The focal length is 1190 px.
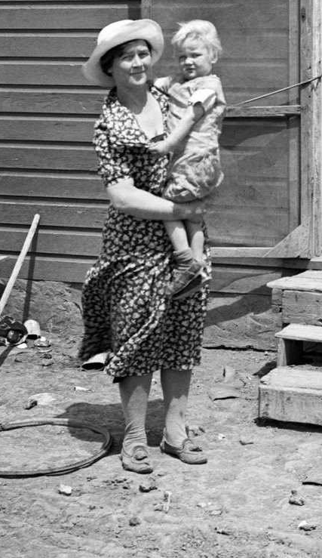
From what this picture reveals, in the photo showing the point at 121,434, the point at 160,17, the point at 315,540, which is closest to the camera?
the point at 315,540

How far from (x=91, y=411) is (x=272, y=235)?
147 cm

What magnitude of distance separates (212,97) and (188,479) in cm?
152

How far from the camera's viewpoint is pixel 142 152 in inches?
182

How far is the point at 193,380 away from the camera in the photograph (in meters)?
6.36

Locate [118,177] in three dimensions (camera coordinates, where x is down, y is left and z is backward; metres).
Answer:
(-0.40, 0.17, -4.60)

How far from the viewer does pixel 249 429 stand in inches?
216

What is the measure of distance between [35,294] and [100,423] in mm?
1864

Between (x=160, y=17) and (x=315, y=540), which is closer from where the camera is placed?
(x=315, y=540)

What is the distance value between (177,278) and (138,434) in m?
0.69

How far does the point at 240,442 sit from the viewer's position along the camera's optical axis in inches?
208

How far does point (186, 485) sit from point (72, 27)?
3307 millimetres

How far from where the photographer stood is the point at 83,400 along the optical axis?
6114 millimetres

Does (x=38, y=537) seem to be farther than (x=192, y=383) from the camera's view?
No

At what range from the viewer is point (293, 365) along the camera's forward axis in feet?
20.1

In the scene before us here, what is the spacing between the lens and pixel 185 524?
14.3 feet

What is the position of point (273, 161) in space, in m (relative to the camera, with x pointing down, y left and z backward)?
(-0.65, -0.62, -6.51)

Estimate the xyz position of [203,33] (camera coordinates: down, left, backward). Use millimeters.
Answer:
(-987, -169, -4722)

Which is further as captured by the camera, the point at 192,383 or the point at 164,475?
the point at 192,383

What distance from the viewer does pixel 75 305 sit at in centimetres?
730

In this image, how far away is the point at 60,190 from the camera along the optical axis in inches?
284

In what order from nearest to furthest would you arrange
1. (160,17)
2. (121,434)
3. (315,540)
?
(315,540) < (121,434) < (160,17)

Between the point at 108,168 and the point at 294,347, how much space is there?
6.27ft
